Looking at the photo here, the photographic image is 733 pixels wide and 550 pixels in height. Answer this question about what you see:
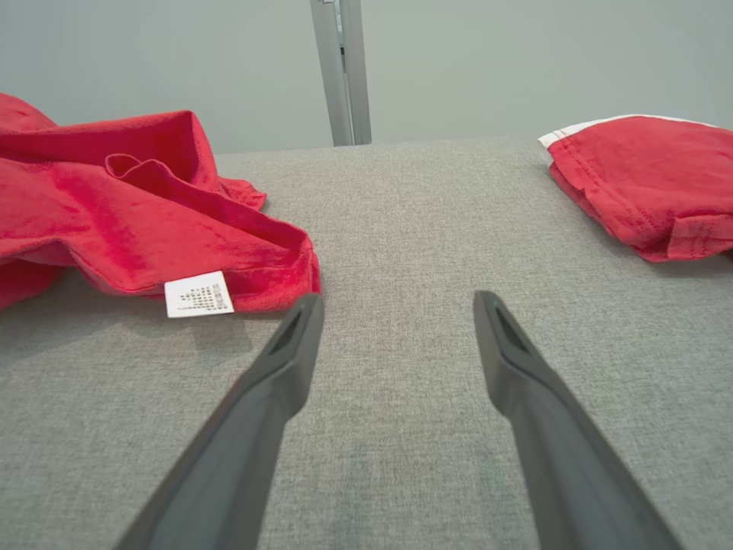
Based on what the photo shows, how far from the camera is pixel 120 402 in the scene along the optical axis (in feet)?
0.565

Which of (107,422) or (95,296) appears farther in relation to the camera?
(95,296)

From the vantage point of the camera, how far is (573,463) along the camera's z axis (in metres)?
0.061

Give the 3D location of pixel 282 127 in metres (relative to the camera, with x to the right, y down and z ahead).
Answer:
(-0.150, -0.267, 0.689)

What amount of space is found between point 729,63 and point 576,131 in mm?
615

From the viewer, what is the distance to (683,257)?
0.621 feet

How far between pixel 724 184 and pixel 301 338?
234mm

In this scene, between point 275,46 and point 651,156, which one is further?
point 275,46

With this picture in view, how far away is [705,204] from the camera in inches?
7.14

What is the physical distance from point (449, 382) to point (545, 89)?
661 mm

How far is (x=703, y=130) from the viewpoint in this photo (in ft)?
0.788

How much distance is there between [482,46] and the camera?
1.972 ft

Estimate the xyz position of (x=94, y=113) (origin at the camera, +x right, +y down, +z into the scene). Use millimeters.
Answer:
(-483, -287, 679)

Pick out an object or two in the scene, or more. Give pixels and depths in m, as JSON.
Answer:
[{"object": "garment", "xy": [87, 206], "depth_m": 0.199}]

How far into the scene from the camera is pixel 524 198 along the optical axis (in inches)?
10.66

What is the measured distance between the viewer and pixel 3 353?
0.657 feet

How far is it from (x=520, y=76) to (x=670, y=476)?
662 millimetres

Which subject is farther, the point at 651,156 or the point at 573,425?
the point at 651,156
